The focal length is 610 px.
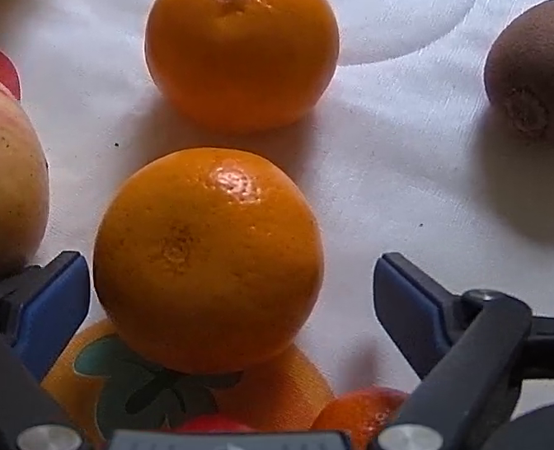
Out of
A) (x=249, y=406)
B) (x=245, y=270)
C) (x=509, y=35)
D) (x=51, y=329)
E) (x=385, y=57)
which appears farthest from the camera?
(x=385, y=57)

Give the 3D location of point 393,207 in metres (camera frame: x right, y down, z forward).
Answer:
(0.036, -0.005, 0.190)

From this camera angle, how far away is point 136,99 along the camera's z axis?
0.210 metres

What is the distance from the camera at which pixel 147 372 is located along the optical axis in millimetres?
171

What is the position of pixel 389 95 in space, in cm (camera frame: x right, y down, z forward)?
(3.9, -4.4, 20.8)

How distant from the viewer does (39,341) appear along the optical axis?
10.5 centimetres

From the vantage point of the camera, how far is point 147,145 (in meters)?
0.202

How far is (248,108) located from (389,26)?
7.4 centimetres

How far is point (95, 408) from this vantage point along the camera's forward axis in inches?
6.54

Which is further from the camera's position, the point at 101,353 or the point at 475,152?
the point at 475,152

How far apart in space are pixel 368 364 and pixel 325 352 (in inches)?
0.50

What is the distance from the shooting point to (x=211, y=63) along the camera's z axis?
17.5 cm

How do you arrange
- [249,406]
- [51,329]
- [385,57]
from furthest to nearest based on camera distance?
1. [385,57]
2. [249,406]
3. [51,329]

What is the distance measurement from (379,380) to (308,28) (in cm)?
10.4

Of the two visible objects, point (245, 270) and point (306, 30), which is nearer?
point (245, 270)

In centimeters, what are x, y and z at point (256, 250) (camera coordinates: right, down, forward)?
(-0.5, 0.6, 14.4)

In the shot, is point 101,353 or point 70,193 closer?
point 101,353

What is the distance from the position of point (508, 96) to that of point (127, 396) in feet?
0.486

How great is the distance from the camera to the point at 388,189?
0.193 m

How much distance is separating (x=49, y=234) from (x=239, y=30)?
3.48 inches

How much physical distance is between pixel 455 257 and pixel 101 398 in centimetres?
11.2

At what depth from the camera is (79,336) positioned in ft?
0.576

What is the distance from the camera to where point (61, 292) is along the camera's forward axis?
4.61 inches
